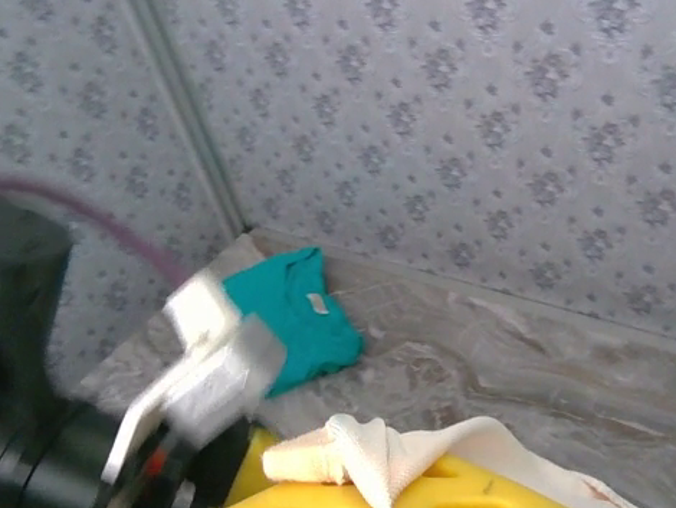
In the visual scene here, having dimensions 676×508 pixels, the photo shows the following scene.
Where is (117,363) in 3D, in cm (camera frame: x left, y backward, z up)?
(30.2, -79.4, -15.1)

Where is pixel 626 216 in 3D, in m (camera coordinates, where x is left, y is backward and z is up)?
(-0.303, -0.566, 0.039)

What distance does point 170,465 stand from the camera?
240 millimetres

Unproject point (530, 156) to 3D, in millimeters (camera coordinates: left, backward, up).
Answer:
(-207, -591, 105)

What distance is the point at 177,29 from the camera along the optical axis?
0.800 m

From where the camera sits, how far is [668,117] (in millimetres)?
481

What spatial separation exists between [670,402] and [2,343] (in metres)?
0.585

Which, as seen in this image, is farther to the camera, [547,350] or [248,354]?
[547,350]

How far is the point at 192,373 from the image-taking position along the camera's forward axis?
0.227 meters

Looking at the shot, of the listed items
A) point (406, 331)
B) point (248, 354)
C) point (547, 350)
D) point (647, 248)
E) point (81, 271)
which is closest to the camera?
point (248, 354)

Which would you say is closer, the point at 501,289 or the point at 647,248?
the point at 647,248

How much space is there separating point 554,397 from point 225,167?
24.52 inches

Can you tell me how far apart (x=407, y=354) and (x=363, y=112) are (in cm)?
30.2

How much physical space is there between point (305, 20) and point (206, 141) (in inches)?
12.50

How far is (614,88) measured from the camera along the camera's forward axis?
1.619 ft

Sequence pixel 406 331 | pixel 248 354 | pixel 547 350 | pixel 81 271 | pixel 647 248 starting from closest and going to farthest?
pixel 248 354
pixel 647 248
pixel 547 350
pixel 406 331
pixel 81 271

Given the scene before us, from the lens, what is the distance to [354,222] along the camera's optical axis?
2.749 feet

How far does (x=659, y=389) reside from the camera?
0.562 m

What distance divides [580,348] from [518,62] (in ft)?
1.072

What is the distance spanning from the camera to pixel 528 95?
21.61 inches

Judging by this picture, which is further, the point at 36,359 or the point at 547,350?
the point at 547,350

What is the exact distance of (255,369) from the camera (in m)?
0.230

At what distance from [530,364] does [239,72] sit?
53.7 cm
